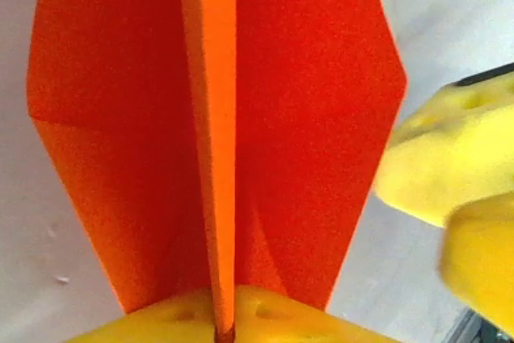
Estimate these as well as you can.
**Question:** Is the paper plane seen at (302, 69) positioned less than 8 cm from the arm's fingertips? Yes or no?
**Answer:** Yes

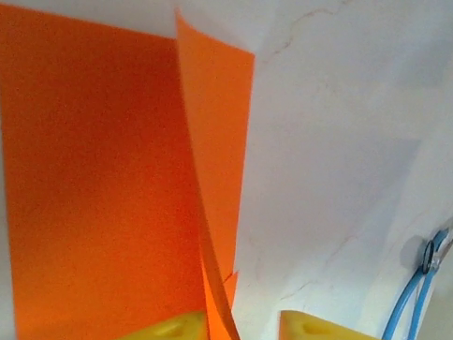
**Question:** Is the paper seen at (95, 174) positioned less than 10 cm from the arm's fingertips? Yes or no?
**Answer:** Yes

